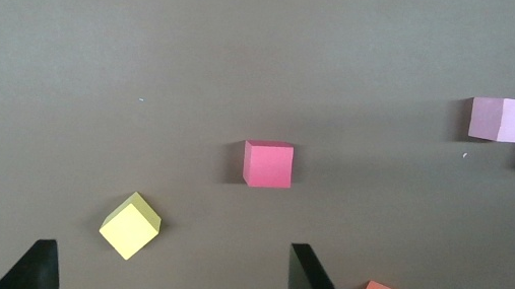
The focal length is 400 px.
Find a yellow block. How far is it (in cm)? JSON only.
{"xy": [130, 224], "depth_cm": 56.6}
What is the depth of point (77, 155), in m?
0.614
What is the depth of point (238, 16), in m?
0.602
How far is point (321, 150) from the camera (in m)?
0.625
